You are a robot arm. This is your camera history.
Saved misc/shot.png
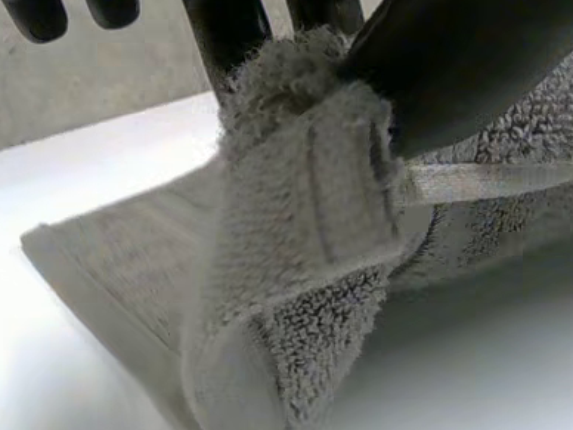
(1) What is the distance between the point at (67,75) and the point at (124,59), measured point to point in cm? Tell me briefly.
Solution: That's roughly 6.7 cm.
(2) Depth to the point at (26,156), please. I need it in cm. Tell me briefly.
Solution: I'd say 59.9 cm.
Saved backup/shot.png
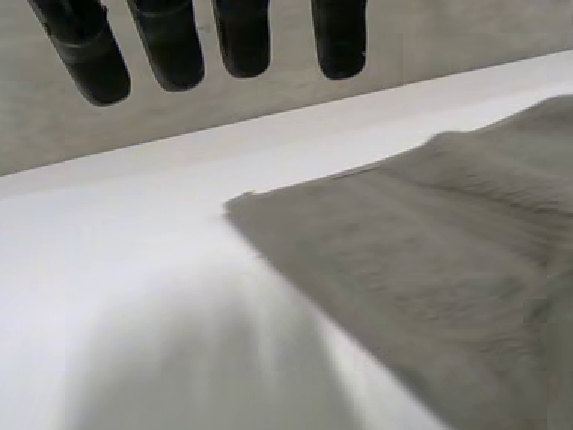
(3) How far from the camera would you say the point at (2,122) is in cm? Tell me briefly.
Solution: It's roughly 62.6 cm from the lens.
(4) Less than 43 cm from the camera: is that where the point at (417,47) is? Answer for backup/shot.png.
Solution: no
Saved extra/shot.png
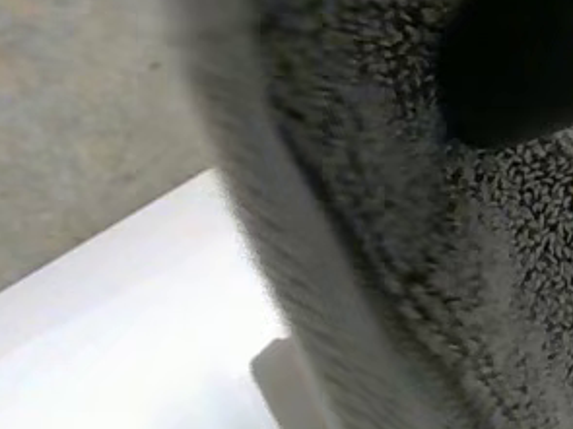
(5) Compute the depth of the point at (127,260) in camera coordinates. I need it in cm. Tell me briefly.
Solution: That's 57.5 cm.
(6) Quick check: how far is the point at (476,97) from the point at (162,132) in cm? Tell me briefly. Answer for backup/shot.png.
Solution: Straight line: 33.2 cm.
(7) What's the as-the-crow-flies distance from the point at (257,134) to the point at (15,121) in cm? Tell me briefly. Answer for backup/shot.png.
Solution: About 24.2 cm, straight-line.
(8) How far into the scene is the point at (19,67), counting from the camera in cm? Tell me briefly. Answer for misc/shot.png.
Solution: Maybe 62.2 cm.
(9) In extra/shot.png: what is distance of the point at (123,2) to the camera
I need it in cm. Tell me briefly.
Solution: Depth: 63.5 cm.
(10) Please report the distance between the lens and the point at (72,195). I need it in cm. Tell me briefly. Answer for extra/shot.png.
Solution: It's about 66.3 cm away.
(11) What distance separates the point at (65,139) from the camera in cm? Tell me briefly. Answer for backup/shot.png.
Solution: I'd estimate 64.1 cm.
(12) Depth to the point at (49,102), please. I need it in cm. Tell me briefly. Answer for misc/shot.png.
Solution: Approximately 64.8 cm.
